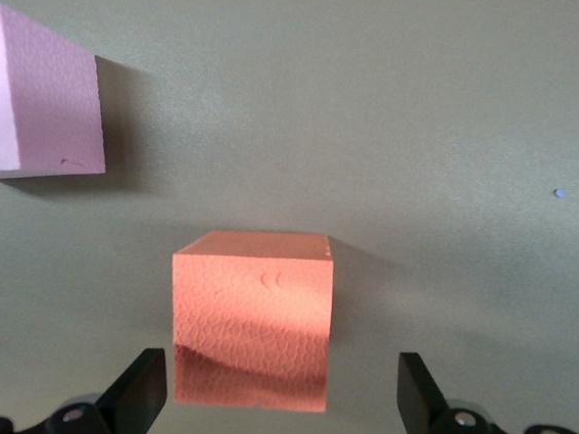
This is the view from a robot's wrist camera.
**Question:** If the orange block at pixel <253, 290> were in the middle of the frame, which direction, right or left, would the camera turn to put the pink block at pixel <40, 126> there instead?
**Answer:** left

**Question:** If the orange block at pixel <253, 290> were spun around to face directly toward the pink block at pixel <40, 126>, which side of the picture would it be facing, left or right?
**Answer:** left

